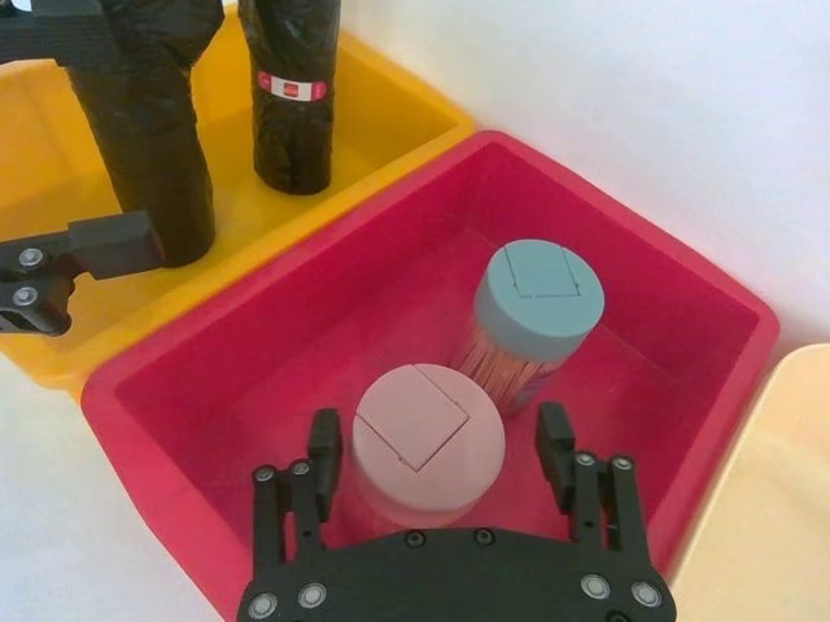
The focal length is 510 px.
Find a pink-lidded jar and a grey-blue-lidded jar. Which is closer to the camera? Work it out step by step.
Pink-lidded jar: at (429, 434), depth ~ 15.8 cm
Grey-blue-lidded jar: at (536, 303), depth ~ 19.6 cm
Depths: 15.8 < 19.6
Answer: pink-lidded jar
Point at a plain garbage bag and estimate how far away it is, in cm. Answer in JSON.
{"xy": [142, 128], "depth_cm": 20.3}
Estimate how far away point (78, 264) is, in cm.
11.4
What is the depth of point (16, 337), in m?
0.168
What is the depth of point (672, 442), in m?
0.211
